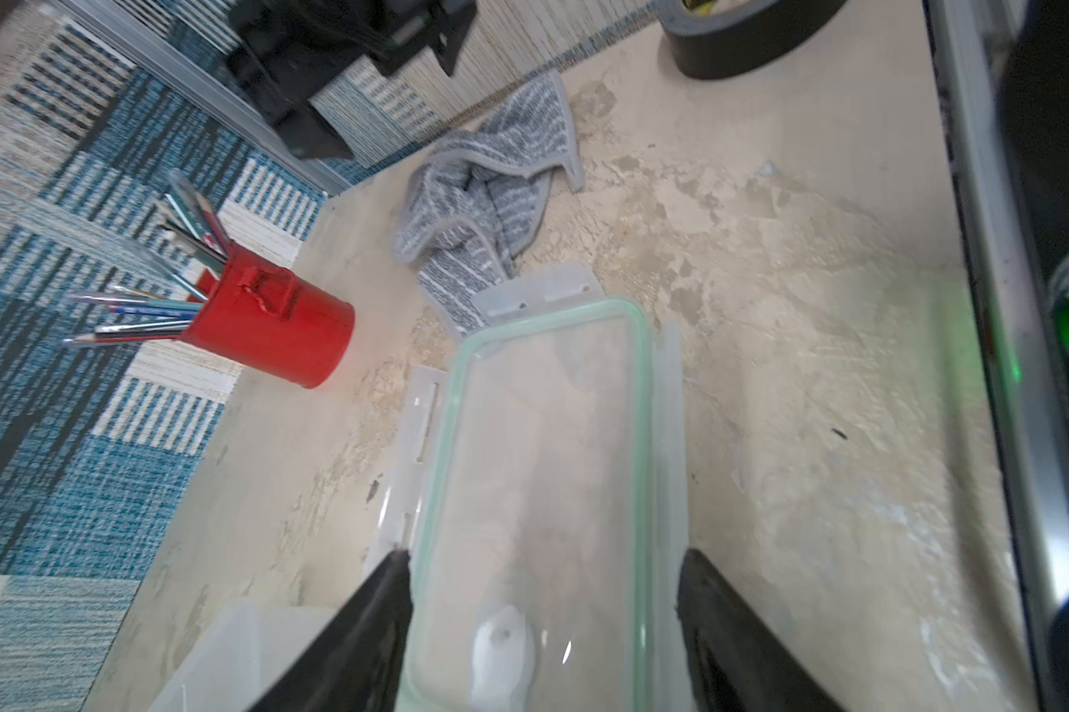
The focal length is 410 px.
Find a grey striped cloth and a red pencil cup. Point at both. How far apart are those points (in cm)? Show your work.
Grey striped cloth: at (477, 194), depth ≈ 33.0 cm
Red pencil cup: at (268, 319), depth ≈ 35.1 cm
Difference in the image plane ≈ 20.3 cm
Depth difference = 35.1 − 33.0 = 2.1 cm
Total distance = √(difference in the image plane² + depth difference²) = √(20.3² + 2.1²) = 20.4 cm
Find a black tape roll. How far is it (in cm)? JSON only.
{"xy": [734, 41], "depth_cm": 22.7}
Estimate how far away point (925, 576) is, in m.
0.119
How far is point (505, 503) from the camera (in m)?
0.216
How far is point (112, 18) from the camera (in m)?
0.478
